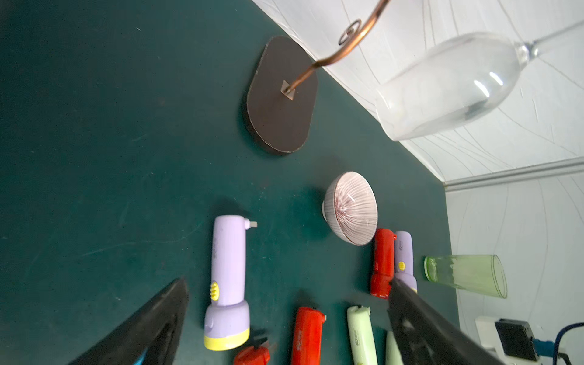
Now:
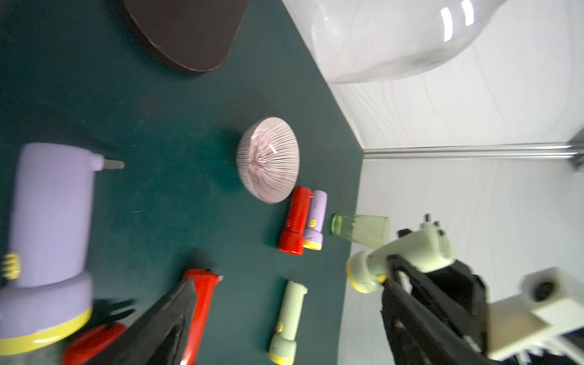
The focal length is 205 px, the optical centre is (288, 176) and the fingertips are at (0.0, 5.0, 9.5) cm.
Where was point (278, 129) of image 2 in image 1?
[353, 180]
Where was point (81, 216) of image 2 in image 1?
[242, 259]
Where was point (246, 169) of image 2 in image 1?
[334, 217]
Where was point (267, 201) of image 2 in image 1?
[355, 243]
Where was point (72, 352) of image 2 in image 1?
[239, 361]
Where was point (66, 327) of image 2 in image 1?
[239, 337]
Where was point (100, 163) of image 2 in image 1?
[248, 224]
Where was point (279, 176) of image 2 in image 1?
[361, 221]
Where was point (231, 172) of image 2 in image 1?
[320, 222]
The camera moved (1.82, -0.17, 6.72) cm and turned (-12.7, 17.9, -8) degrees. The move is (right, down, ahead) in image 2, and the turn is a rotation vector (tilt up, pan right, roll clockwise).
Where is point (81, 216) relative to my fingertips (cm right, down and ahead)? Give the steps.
In image 1: (242, 259)
Lens distortion: small
With the camera's turn undone = (242, 259) rotated by (12.7, -17.9, 8) degrees = (163, 205)
Parallax in x = 163 - 81 = 82 px
Pixels from centre = 163 - 288 = -125 px
Depth = (focal length · move right - pixels from centre · move ahead) / parallax = (205 · 1.82 - (-125) · 6.72) / 82 = (373.1 - (-840)) / 82 = 1213.1 / 82 = 14.8 cm
Right of the camera ≈ -15.1 cm
Down from the camera ≈ 2.7 cm
From the fingertips = (right, down, depth) - fingertips = (-15.1, 2.7, 14.8) - (0.0, 5.0, 9.5) = (-15.1, -2.3, 5.3) cm
Between the fingers? no
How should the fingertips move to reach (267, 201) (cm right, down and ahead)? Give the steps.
In image 1: (355, 243)
Lens distortion: small, but non-square pixels can throw off triangulation
Estimated depth ≈ 27.3 cm
Right of the camera ≈ -2.8 cm
Down from the camera ≈ 3.1 cm
From the fingertips = (right, down, depth) - fingertips = (-2.8, 3.1, 27.3) - (0.0, 5.0, 9.5) = (-2.8, -1.9, 17.8) cm
Between the fingers? no
